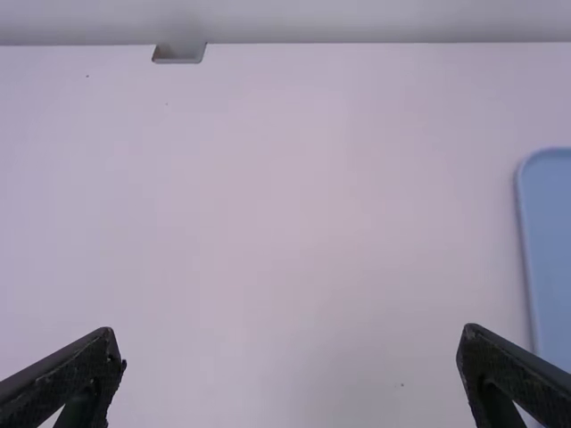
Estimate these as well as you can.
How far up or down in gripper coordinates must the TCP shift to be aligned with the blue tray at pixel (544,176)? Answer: 2.7 centimeters down
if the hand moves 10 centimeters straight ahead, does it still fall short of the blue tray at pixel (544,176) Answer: yes
